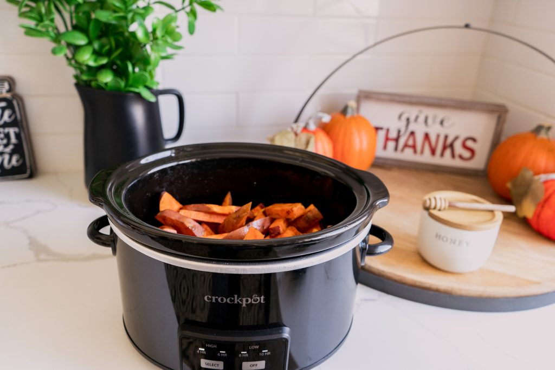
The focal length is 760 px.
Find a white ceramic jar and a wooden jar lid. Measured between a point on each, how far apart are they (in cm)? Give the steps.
White ceramic jar: at (458, 234), depth ~ 105.3 cm
Wooden jar lid: at (465, 214), depth ~ 107.8 cm
Difference across the image ~ 3.0 cm
Depth difference = 107.8 - 105.3 = 2.5 cm
Distance = sqrt(difference across the image**2 + depth difference**2) = sqrt(3.0**2 + 2.5**2) = 3.9 cm
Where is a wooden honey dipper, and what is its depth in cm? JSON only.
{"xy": [466, 206], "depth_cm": 108.4}
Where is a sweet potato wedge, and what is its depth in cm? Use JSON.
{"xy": [211, 208], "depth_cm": 99.5}
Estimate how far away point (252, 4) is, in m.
1.341
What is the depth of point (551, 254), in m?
1.158
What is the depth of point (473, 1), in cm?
145.6
